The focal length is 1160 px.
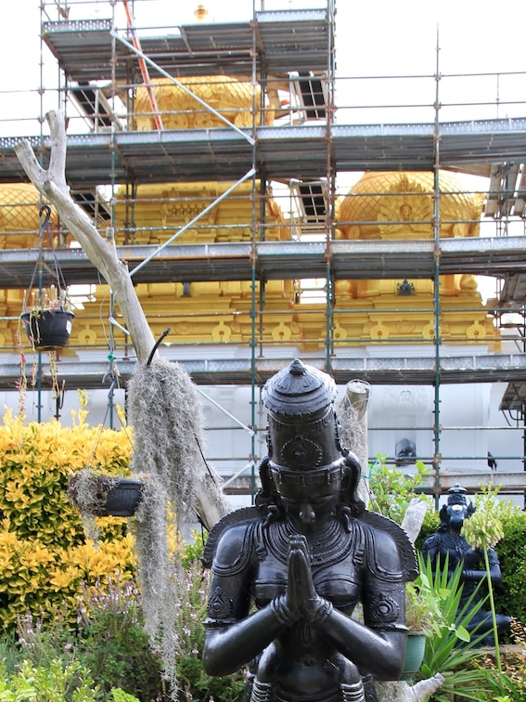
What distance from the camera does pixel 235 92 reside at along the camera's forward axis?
20.9 metres

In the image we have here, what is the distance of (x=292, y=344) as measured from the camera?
19.9 metres

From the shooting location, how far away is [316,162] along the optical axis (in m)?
19.1

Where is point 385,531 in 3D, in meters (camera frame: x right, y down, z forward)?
(0.49, 0.72, 4.62)

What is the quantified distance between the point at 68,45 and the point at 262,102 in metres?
3.48

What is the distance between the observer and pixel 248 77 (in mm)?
21328

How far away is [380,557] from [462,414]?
51.1 ft

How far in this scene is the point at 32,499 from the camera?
830cm

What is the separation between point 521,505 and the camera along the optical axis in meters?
20.5

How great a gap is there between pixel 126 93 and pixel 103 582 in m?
14.0

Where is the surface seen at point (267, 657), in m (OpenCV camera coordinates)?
(0.02, 1.17, 4.42)

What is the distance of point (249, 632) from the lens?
4.19 meters

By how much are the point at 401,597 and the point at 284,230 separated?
56.9 feet

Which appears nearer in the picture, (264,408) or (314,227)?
(264,408)

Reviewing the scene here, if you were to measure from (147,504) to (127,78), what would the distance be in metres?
15.1

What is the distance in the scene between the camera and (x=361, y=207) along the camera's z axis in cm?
2055

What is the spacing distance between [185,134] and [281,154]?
162cm

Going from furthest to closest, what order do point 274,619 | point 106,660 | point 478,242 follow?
point 478,242, point 106,660, point 274,619

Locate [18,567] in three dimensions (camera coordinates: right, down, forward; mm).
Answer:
(-1724, 1524, 8137)

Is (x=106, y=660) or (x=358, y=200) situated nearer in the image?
(x=106, y=660)

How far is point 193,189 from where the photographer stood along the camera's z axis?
20.5m

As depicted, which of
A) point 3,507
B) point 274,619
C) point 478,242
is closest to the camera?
point 274,619

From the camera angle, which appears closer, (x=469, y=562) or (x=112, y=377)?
(x=112, y=377)
